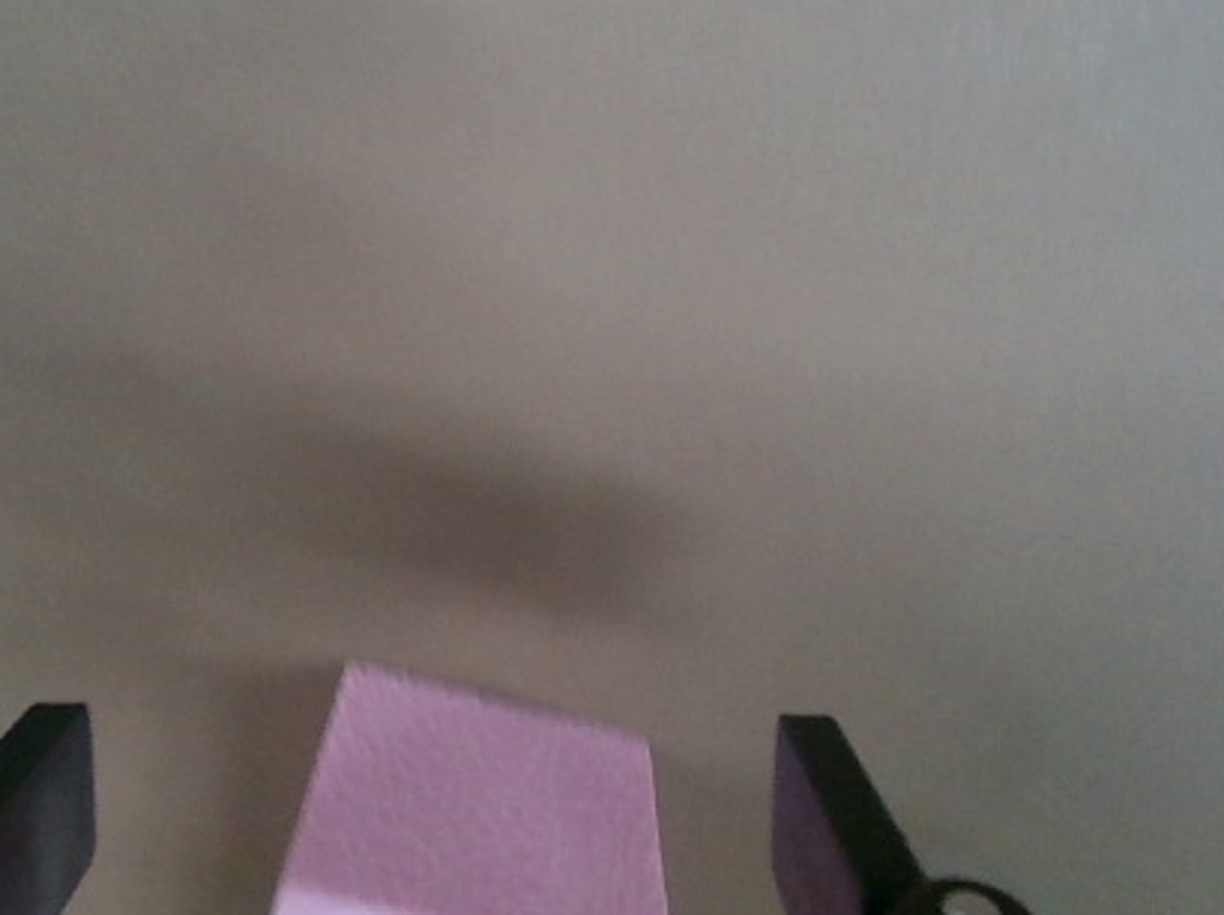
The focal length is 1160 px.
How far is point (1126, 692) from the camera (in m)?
0.213
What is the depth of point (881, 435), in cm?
20.2
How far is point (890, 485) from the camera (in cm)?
20.4
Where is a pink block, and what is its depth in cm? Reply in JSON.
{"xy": [474, 853], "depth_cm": 17.9}
